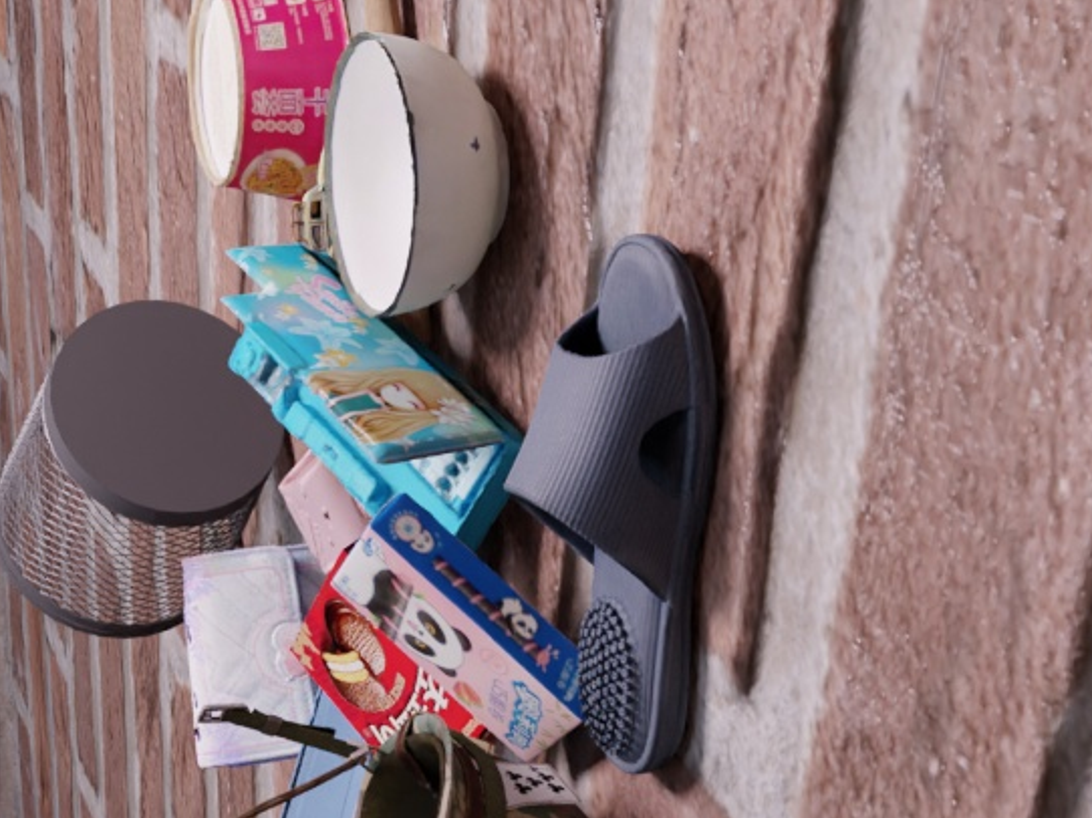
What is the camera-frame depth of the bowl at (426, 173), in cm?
103.5
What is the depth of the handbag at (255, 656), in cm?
136.5
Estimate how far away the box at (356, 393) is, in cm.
106.1
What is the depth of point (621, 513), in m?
0.837
